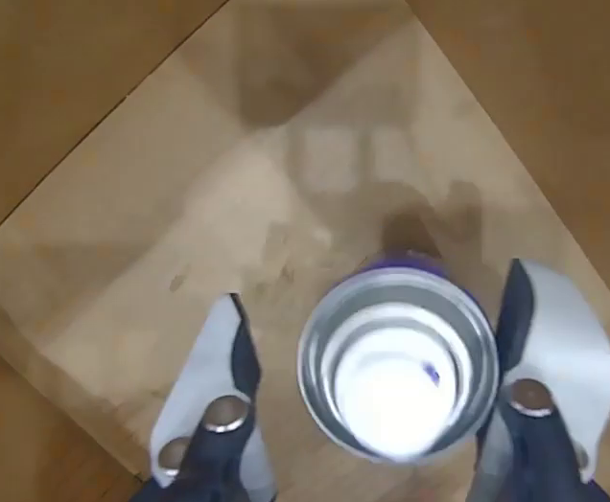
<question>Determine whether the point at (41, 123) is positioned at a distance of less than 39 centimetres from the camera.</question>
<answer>yep</answer>
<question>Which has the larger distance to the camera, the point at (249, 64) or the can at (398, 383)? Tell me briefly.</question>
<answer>Probably the point at (249, 64).</answer>
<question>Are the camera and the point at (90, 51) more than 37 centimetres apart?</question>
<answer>nope</answer>
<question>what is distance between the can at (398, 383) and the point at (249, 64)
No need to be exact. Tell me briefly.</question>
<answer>Close to 14 centimetres.</answer>
